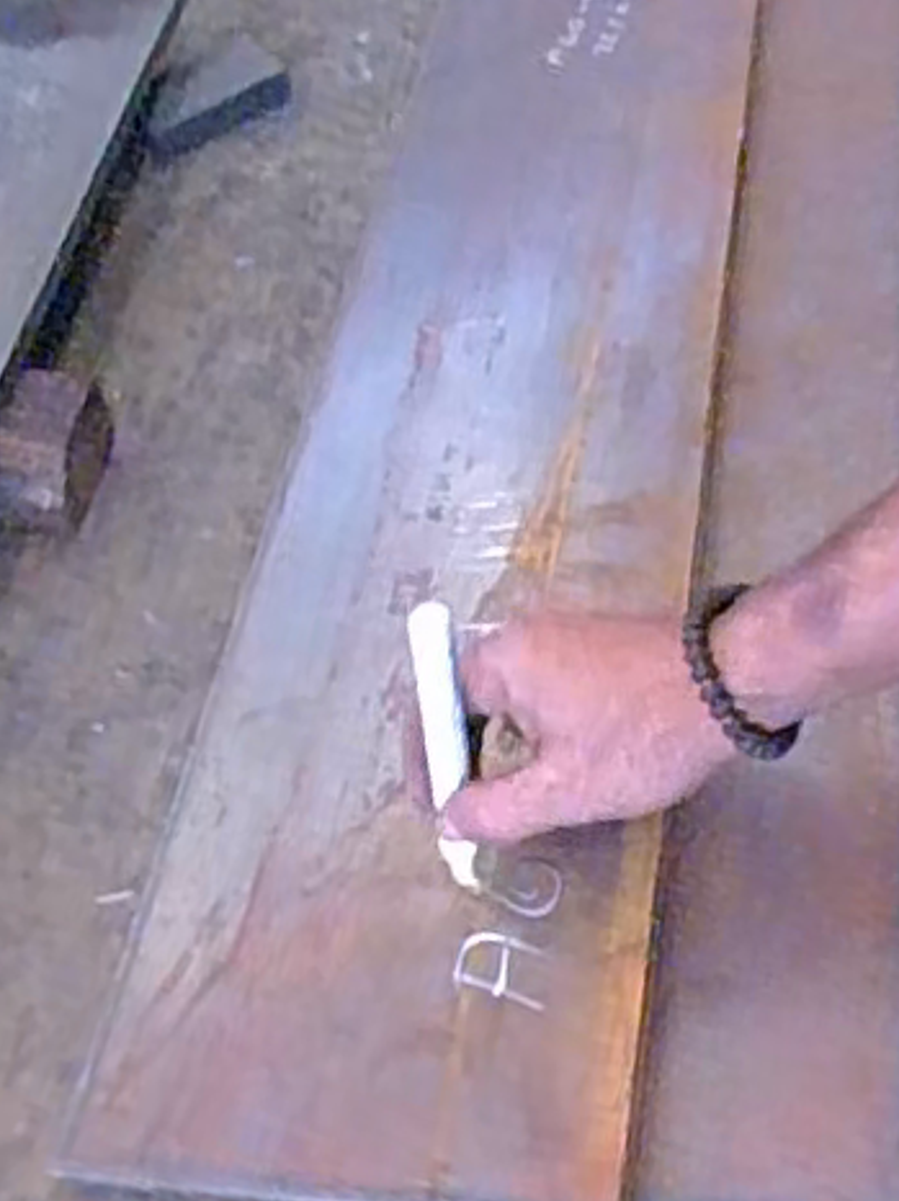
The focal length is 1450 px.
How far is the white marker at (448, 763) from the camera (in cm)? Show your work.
Edge pixels: (426, 601), (467, 888)
Real size across the line of sight ≈ 10.5 cm
Size in pixels = √((467 - 426)² + (888 - 601)²) = 290 px
Distance = focal length × real size / size in pixels = 1450 × 10.5 / 290 = 52.5 cm
